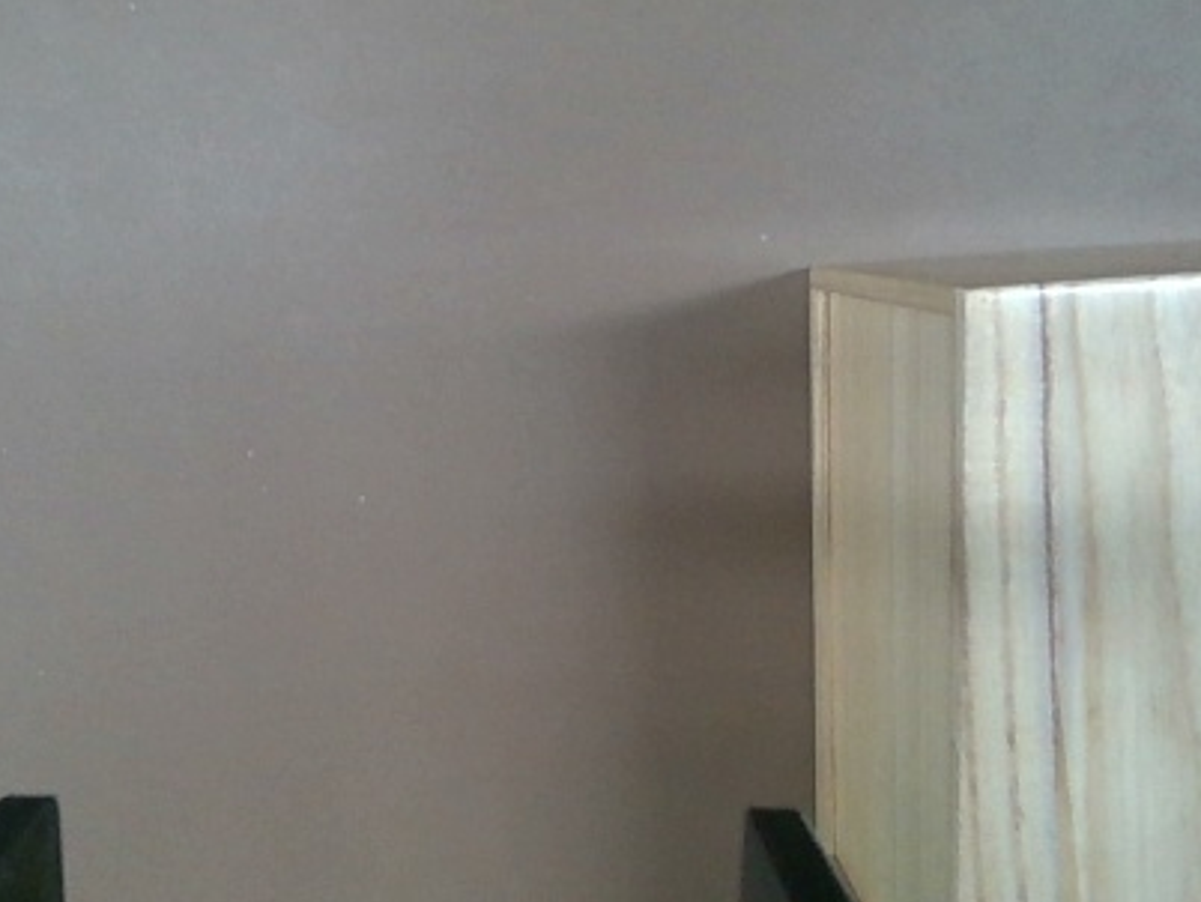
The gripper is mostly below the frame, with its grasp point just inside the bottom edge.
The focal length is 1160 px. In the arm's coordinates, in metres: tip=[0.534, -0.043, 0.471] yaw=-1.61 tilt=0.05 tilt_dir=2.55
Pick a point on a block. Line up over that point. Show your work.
Block: pixel (1118, 476)
Going straight down, the gripper lands at: (481, 434)
Gap right in the picture ≈ 0.236 m
Gap up in the picture ≈ 0.008 m (measured parallel to the ground, though from here the point appears below the landing spot)
Picture right, in the arm's axes = (cos(yaw), sin(yaw)) = (cos(-1.61), sin(-1.61)) = (-0.039, -0.999)
Picture up, in the arm's axes = (-sin(yaw), cos(yaw)) = (0.999, -0.039)
Move = gap right · picture right + gap up · picture up = 0.236 · (-0.039, -0.999) + 0.008 · (0.999, -0.039) = (-0.001, -0.236) m
Goal = tip + move = (0.534, -0.043) + (-0.001, -0.236) = (0.533, -0.279) m
Length of the move = √((-0.001)² + (-0.236)²) = 0.236 m
Lined up to begin with (within 0.02 m)? 0.236 ≥ 0.02, so no
